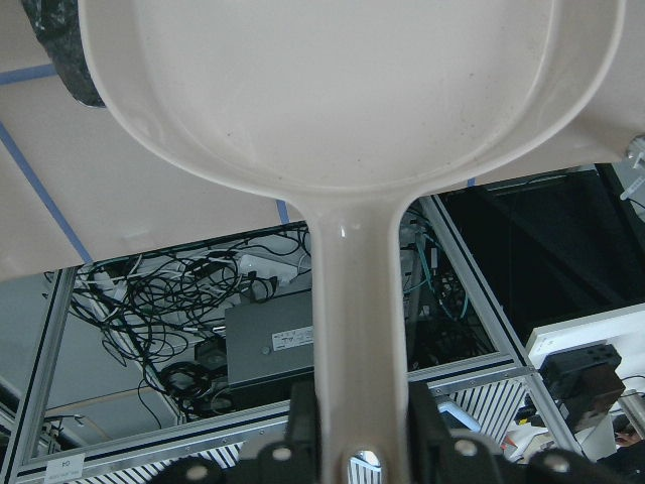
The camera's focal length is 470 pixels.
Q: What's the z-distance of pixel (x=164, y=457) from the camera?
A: Approximately 0.80 metres.
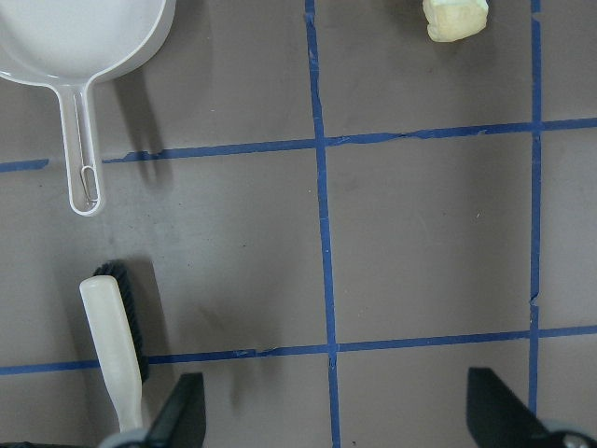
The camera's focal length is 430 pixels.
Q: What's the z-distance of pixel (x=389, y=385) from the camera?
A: Approximately 0.52 metres.
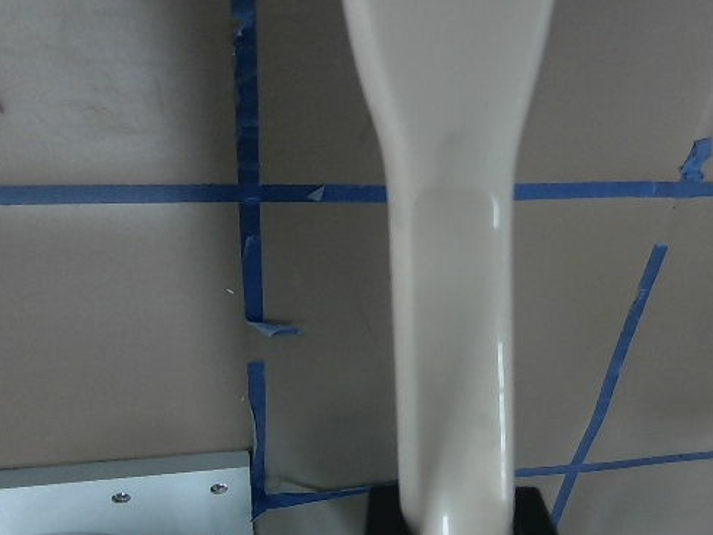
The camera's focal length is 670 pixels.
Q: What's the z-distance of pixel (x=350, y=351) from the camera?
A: Approximately 0.41 metres.
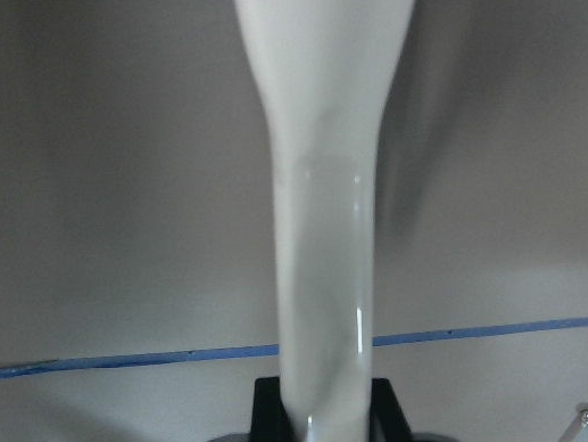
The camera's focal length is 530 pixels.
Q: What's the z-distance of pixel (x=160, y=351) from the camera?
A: Approximately 0.28 metres.
